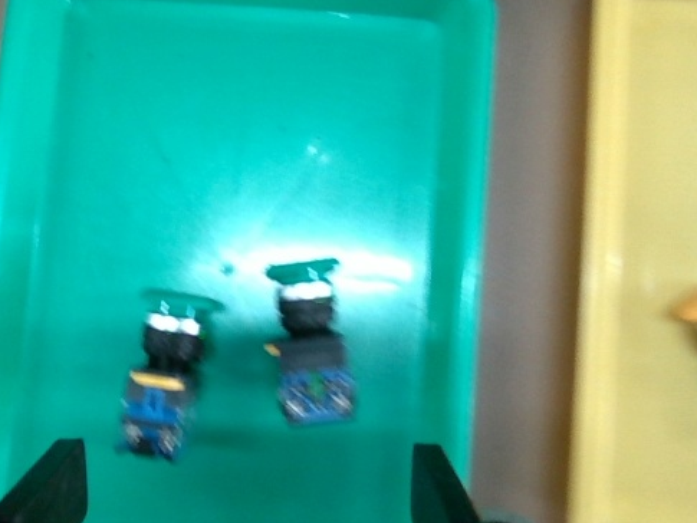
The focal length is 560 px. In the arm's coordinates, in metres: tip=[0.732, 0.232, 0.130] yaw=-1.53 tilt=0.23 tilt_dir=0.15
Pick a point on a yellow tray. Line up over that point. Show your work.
Yellow tray: pixel (658, 438)
Going straight down, the gripper lands at: (275, 398)
Offset right in the image ≈ 0.197 m
Offset up in the image ≈ -0.024 m
Image right, in the arm's axes = (cos(yaw), sin(yaw)) = (cos(-1.53), sin(-1.53)) = (0.041, -0.999)
Image up, in the arm's axes = (-sin(yaw), cos(yaw)) = (0.999, 0.041)
Move = offset right · image right + offset up · image up = 0.197 · (0.041, -0.999) + (-0.024) · (0.999, 0.041) = (-0.016, -0.198) m
Goal = tip + move = (0.732, 0.232) + (-0.016, -0.198) = (0.716, 0.034) m
Length of the move = √((-0.016)² + (-0.198)²) = 0.199 m
Lined up before the move (within 0.02 m)? 0.199 ≥ 0.02, so no
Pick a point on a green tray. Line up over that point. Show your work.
Green tray: pixel (219, 112)
Going straight down, the gripper lands at: (275, 398)
Offset right in the image ≈ -0.028 m
Offset up in the image ≈ 0.153 m
Image right, in the arm's axes = (cos(yaw), sin(yaw)) = (cos(-1.53), sin(-1.53)) = (0.041, -0.999)
Image up, in the arm's axes = (-sin(yaw), cos(yaw)) = (0.999, 0.041)
Move = offset right · image right + offset up · image up = -0.028 · (0.041, -0.999) + 0.153 · (0.999, 0.041) = (0.152, 0.034) m
Goal = tip + move = (0.732, 0.232) + (0.152, 0.034) = (0.884, 0.266) m
Length of the move = √(0.152² + 0.034²) = 0.156 m
Lined up before the move (within 0.02 m)? 0.156 ≥ 0.02, so no
